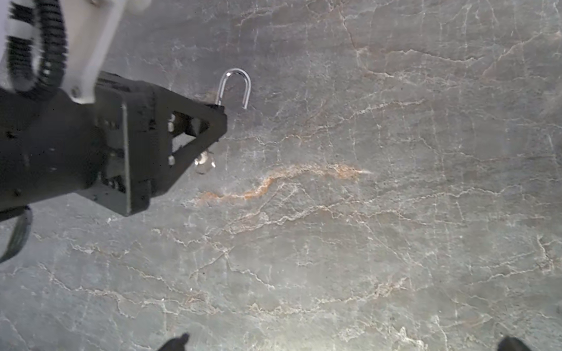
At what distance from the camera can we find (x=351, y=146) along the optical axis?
0.966 feet

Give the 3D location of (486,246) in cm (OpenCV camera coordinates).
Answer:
(14.4, 4.6, 23.2)

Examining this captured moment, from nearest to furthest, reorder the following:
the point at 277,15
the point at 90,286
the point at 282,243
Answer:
1. the point at 282,243
2. the point at 277,15
3. the point at 90,286

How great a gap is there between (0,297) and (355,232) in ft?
1.471

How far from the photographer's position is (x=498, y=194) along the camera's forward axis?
0.761 ft

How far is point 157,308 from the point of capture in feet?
1.215

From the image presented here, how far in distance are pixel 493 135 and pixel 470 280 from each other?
0.099m

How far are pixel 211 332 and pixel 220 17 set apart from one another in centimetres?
29.5

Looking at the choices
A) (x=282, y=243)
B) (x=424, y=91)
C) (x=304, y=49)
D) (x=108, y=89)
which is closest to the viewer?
(x=108, y=89)

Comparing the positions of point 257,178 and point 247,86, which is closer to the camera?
point 257,178

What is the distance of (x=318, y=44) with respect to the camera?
1.074 feet

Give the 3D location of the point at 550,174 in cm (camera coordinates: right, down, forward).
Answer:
(18.5, 0.0, 21.7)

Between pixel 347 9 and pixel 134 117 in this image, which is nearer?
pixel 134 117

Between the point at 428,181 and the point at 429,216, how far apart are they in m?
0.024

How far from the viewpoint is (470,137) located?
247mm

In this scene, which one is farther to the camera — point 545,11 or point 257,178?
point 257,178

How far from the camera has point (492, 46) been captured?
0.248 metres

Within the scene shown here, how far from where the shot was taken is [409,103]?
27.4 centimetres

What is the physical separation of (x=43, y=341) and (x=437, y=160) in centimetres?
44.8

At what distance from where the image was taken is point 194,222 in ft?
1.200

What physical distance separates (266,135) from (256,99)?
3.8 centimetres

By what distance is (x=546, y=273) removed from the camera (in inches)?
8.30

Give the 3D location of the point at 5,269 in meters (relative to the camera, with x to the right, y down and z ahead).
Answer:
(-0.322, 0.103, 0.500)
